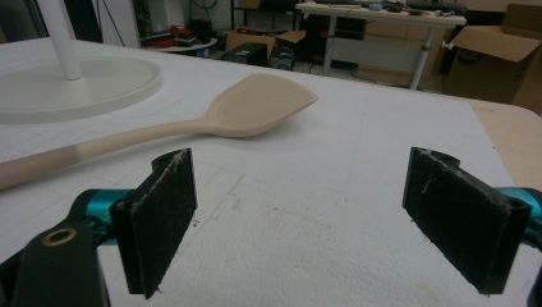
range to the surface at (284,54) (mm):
1762
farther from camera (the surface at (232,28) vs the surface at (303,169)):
surface at (232,28)
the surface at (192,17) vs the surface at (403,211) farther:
surface at (192,17)
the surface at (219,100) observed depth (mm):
286
